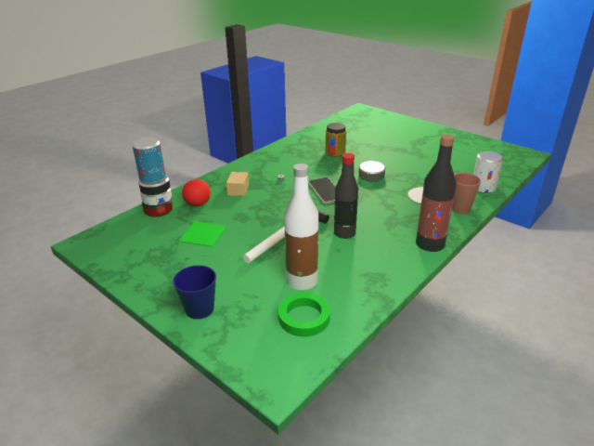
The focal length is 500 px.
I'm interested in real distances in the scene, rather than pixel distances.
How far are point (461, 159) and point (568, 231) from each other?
4.200 feet

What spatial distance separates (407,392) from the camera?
1.792 metres

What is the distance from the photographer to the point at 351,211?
1288mm

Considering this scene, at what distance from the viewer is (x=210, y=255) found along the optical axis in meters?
1.277

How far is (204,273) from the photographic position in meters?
1.104

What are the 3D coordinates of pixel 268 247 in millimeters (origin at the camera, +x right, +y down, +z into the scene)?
(-73, 63, 1282)

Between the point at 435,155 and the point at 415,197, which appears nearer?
the point at 415,197

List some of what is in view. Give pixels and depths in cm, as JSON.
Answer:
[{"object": "box", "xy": [238, 184], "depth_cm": 151.1}, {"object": "can", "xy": [488, 170], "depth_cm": 147.9}]

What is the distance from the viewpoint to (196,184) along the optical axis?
1.443 meters

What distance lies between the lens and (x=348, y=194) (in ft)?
4.129

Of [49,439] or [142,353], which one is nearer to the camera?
[49,439]

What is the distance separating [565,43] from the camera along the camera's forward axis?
2.170 metres

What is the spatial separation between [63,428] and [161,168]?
0.995 metres

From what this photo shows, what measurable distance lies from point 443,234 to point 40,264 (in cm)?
204.0

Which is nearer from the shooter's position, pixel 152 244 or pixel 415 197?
pixel 152 244

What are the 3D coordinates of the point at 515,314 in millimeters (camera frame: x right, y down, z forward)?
(932, 390, 2117)

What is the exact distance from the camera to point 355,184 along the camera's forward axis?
4.135ft

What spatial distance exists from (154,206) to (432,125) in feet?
3.767
